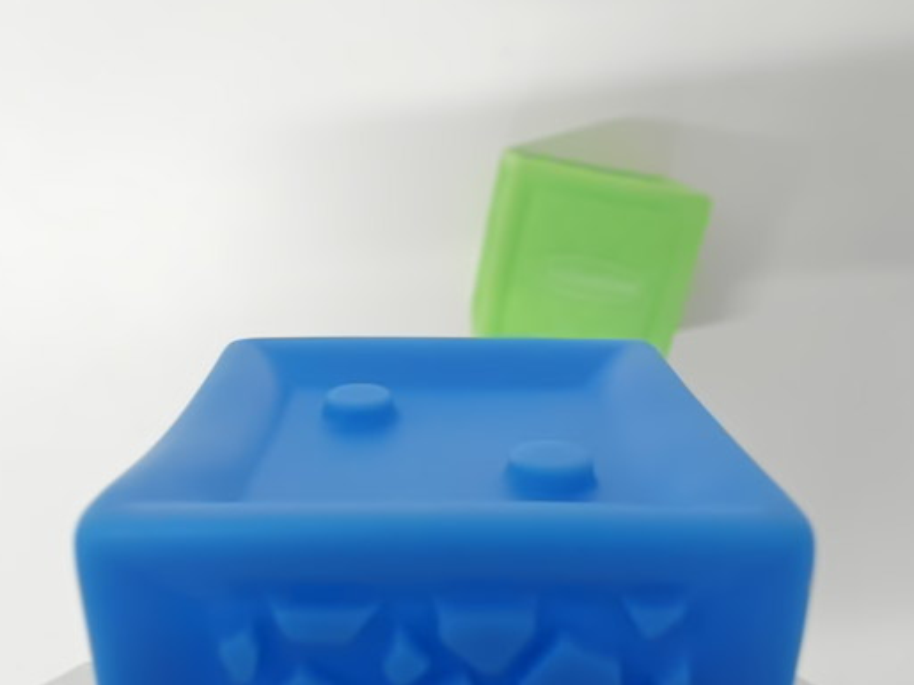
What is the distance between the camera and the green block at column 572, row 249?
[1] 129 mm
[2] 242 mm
2

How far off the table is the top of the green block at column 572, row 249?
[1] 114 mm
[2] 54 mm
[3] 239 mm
2

